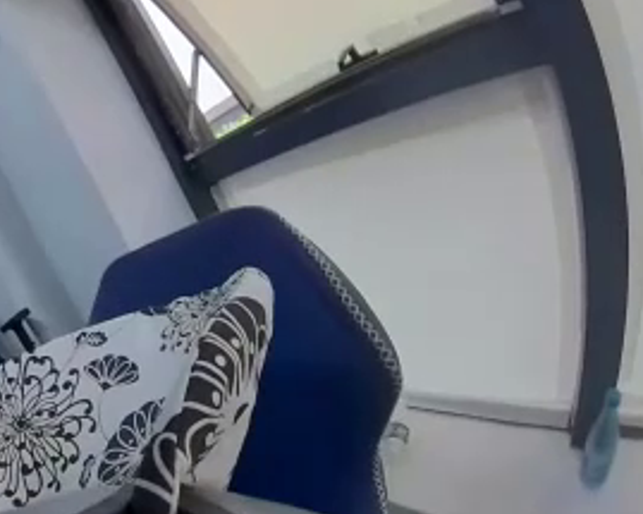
Is the spot at pixel (106, 111) farther from the camera than the spot at pixel (187, 158)? True or false?
false

What's the depth of the spot at pixel (63, 96) in this frame in inches? No need to be exact.
It's 27 inches away.

Does the camera see the spot at pixel (10, 476) from a shorter distance than the spot at pixel (56, 63)? True or false?
true

Does the gap between the lens and the spot at pixel (161, 206) exceed 60 inches? True or false?
false

How far away from the viewer does the spot at pixel (63, 58) sit in inches? No need to be exact.
That's 27 inches.

